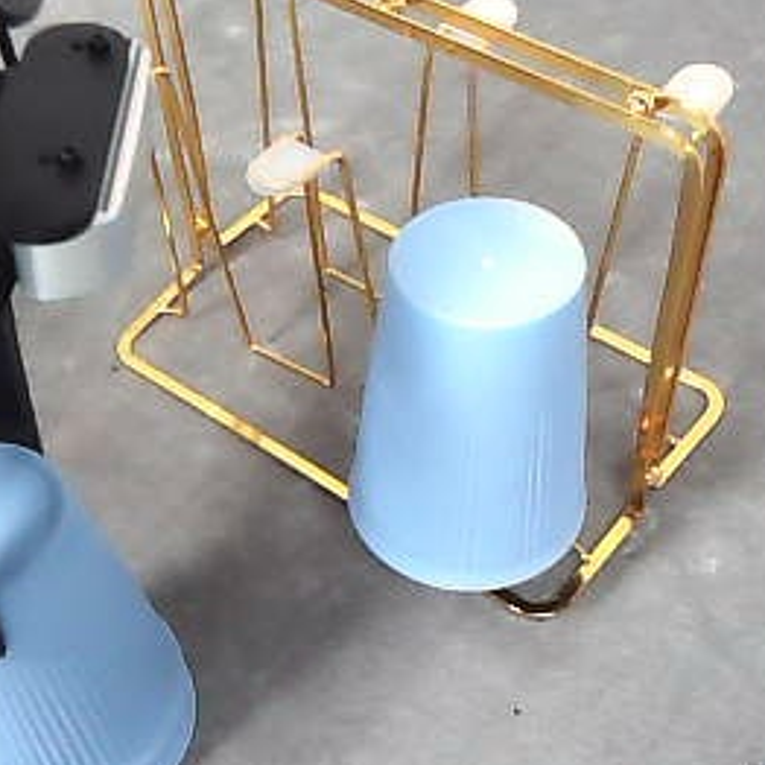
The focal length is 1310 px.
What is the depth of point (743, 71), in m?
0.625
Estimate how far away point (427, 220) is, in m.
0.390
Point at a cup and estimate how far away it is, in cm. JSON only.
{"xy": [471, 418], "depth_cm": 37.7}
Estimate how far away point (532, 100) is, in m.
0.633
